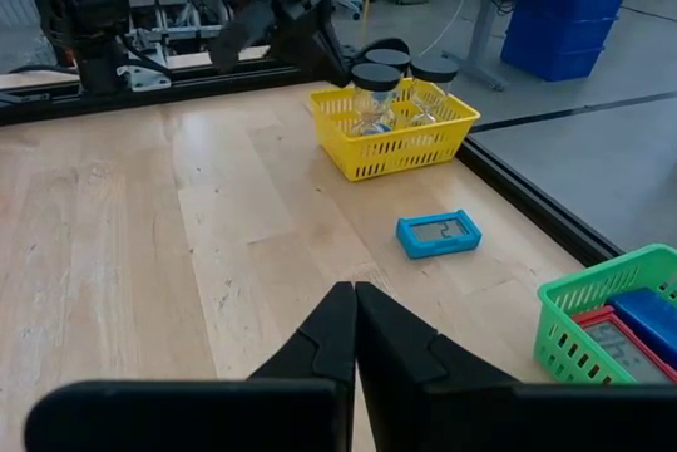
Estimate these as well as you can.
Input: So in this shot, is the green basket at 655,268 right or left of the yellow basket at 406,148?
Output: right
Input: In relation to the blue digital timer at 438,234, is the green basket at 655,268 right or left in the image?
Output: right
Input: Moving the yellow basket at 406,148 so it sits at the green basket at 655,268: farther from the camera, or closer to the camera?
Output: closer
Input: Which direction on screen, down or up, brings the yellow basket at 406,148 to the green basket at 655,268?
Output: down
